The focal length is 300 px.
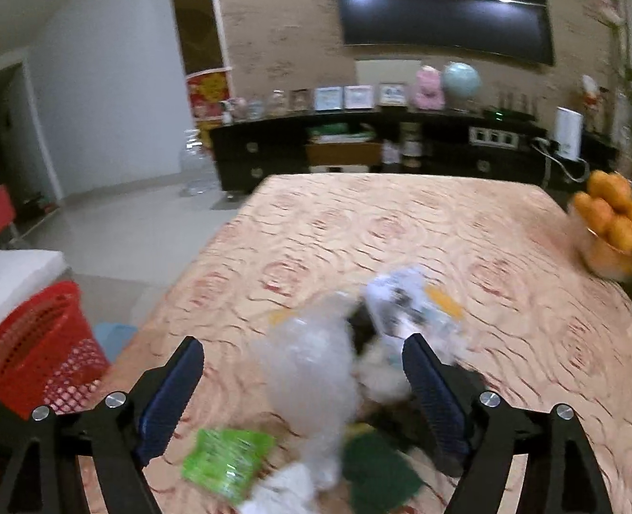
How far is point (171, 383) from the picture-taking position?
0.079 m

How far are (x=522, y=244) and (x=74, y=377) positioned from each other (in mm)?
606

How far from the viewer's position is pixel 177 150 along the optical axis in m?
1.982

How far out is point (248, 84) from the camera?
160.6 cm

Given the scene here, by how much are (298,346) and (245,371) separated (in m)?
0.094

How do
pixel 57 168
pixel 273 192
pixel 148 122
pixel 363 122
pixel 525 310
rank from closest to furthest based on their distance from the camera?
pixel 525 310 < pixel 273 192 < pixel 363 122 < pixel 148 122 < pixel 57 168

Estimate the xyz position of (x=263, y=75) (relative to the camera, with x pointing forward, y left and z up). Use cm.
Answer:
(156.3, 31.3, 112.0)

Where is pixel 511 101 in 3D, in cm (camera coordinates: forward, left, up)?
(113.4, -103.0, 81.1)

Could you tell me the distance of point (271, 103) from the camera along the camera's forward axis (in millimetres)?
1342

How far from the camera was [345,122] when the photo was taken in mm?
1286

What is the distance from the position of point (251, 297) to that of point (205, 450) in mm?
188

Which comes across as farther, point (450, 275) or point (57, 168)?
point (57, 168)

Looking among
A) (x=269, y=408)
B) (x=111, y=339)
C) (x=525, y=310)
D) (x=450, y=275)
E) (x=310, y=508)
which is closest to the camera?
(x=310, y=508)

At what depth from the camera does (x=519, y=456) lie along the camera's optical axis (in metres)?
0.143

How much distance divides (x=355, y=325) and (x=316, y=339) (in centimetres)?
6.4

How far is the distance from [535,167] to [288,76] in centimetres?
143.9

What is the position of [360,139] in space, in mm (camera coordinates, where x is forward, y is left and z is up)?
(1328, -216, 559)

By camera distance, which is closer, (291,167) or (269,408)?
(269,408)

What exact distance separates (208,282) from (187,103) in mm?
1937

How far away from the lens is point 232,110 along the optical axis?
1401mm

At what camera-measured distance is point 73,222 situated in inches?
76.90

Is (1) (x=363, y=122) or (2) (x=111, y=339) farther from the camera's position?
(1) (x=363, y=122)

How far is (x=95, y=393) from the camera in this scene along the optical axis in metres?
0.217
